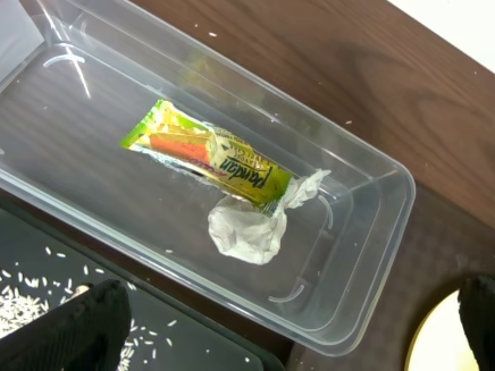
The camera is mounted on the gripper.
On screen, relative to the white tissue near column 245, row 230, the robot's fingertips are lower.
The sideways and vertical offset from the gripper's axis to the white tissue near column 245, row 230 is 0.035 m to the left and 0.097 m down.
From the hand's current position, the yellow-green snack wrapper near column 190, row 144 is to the left.
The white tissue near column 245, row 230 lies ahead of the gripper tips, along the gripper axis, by 0.163 m.
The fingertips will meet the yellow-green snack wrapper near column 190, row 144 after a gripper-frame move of 0.083 m to the left, 0.043 m down and 0.207 m forward.
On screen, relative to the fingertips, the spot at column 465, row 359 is lower.
